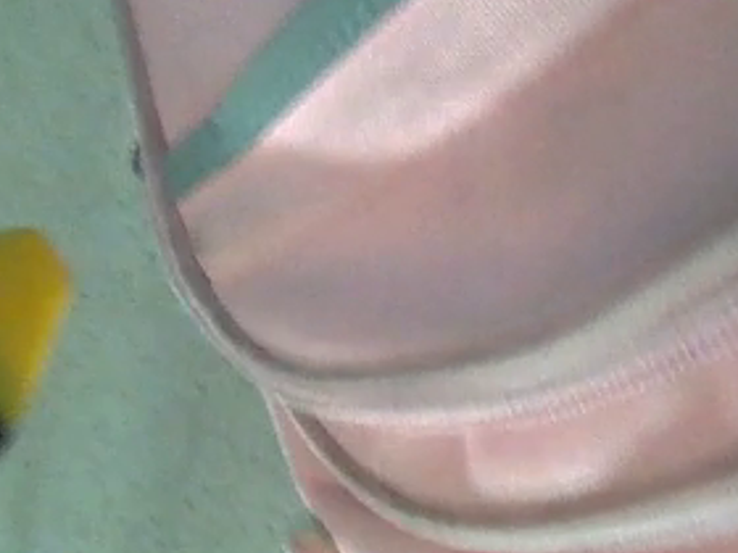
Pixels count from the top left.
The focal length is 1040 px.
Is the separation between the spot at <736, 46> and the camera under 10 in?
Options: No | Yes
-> Yes
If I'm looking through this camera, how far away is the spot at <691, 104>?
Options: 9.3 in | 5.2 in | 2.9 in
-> 5.2 in
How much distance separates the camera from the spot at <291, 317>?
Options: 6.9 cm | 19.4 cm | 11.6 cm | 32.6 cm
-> 19.4 cm
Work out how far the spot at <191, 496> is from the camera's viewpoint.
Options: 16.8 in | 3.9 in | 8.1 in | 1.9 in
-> 16.8 in
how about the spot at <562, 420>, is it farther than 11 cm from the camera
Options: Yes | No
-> Yes
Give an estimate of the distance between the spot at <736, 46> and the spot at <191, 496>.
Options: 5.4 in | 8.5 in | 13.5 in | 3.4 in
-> 13.5 in
